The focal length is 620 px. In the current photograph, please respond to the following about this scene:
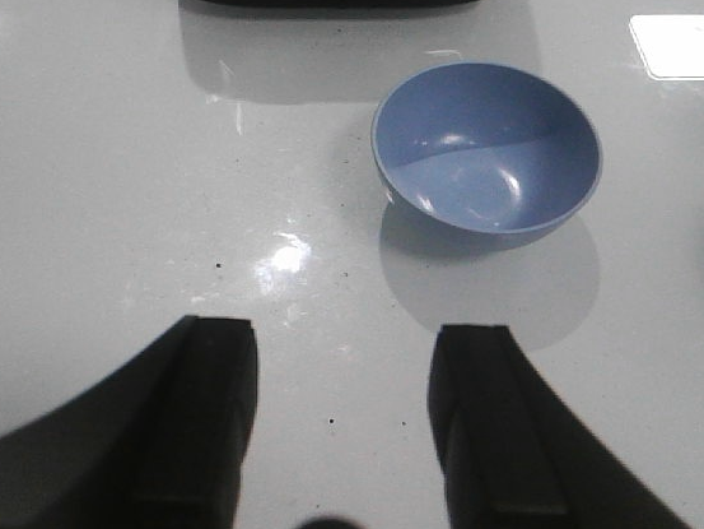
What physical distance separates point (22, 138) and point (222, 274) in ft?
0.60

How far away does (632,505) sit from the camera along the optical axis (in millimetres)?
74

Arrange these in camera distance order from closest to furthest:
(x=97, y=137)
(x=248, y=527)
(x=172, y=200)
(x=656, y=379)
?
1. (x=248, y=527)
2. (x=656, y=379)
3. (x=172, y=200)
4. (x=97, y=137)

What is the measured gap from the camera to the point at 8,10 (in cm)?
49.1

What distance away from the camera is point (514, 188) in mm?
408

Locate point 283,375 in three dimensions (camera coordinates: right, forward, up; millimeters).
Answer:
(-37, 344, -60)

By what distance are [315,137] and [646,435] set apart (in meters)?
0.27

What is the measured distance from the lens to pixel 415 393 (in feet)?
1.12

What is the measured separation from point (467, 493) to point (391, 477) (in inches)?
9.68

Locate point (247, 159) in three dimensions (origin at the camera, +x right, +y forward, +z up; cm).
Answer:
(-7.1, 42.0, 7.1)

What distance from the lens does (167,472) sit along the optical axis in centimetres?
8.2

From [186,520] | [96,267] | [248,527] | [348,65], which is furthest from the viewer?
[348,65]

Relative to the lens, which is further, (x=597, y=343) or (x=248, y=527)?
(x=597, y=343)

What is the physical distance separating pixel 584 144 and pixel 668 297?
10.3cm

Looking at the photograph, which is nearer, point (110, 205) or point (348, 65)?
point (110, 205)

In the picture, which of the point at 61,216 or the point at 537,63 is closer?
the point at 61,216

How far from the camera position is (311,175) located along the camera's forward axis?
415 mm

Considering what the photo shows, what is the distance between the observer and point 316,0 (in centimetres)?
48.0

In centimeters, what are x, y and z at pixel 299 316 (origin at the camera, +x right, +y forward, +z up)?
(-3.0, 36.2, -3.0)

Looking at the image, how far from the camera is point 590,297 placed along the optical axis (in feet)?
1.23

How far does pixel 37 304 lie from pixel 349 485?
20.3cm

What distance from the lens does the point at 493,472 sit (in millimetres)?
80

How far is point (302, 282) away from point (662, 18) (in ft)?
1.25
